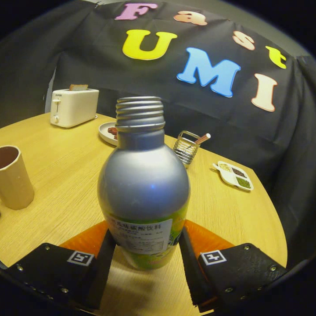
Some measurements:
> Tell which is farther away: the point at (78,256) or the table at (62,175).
I think the table at (62,175).
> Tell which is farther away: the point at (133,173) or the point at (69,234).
I think the point at (69,234).
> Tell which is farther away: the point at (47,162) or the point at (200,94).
I think the point at (200,94).
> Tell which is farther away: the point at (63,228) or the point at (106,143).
I think the point at (106,143).
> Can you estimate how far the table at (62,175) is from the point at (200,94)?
Roughly 73.1 cm in a straight line.
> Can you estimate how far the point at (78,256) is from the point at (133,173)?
Best guess: 7.2 cm.
